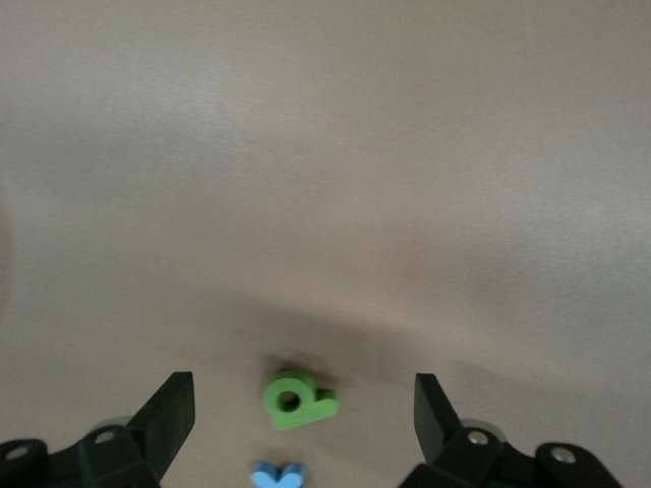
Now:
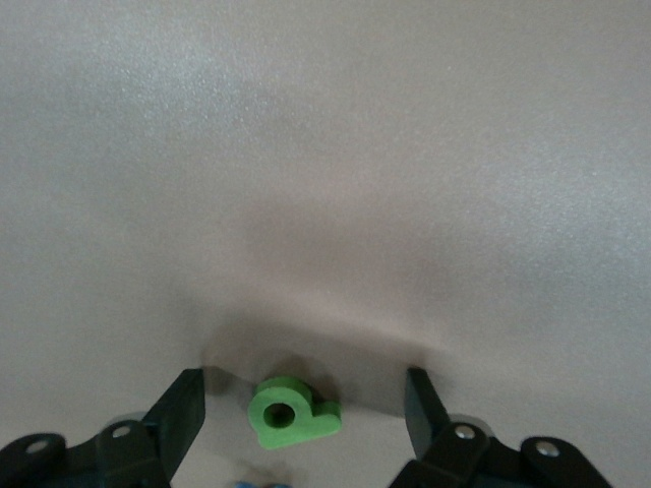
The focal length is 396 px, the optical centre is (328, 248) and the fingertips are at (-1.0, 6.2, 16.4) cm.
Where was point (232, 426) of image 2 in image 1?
[249, 410]
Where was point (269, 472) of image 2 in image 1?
[283, 451]
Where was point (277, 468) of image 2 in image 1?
[290, 447]
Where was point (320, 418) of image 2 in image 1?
[321, 402]
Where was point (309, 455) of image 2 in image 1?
[316, 436]
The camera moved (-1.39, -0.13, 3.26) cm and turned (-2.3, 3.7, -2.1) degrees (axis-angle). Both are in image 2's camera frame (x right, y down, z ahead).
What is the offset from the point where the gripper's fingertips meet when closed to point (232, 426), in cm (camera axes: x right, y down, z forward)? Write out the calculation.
In image 1: (249, 410)
Lens distortion: small
Without the rotation = (249, 410) rotated by (2.3, -3.7, 2.1) degrees = (218, 391)
Parallax in y = 391 - 426 = -35 px
Pixels from centre = 391 - 248 = 143 px
Depth = (focal length * move down - pixels from centre * move ahead) / parallax = (396 * (-0.13) - 143 * 3.26) / (-35) = (-51.48 - 466.18) / (-35) = -517.66 / (-35) = 14.8 cm
Right of the camera = (x - centre x) * depth / focal length = (232 - 328) * 14.8 / 396 = -3.6 cm
Down from the camera = (y - centre y) * depth / focal length = (426 - 248) * 14.8 / 396 = 6.7 cm
Offset = (right, down, depth) - fingertips = (-3.6, 6.7, 14.8) - (-1.0, 6.2, 16.4) = (-2.6, 0.5, -1.6) cm
Between the fingers? maybe
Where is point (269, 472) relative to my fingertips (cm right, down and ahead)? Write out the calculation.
In image 1: (283, 451)
Lens distortion: small
Without the rotation = (283, 451) rotated by (2.3, -3.7, 2.1) degrees = (251, 431)
Parallax in y = 431 - 472 = -41 px
Pixels from centre = 431 - 248 = 183 px
Depth = (focal length * move down - pixels from centre * move ahead) / parallax = (396 * (-0.13) - 183 * 3.26) / (-41) = (-51.48 - 596.58) / (-41) = -648.06 / (-41) = 15.8 cm
Right of the camera = (x - centre x) * depth / focal length = (269 - 328) * 15.8 / 396 = -2.4 cm
Down from the camera = (y - centre y) * depth / focal length = (472 - 248) * 15.8 / 396 = 8.9 cm
Offset = (right, down, depth) - fingertips = (-2.4, 8.9, 15.8) - (-1.0, 6.2, 16.4) = (-1.4, 2.7, -0.6) cm
Between the fingers? no
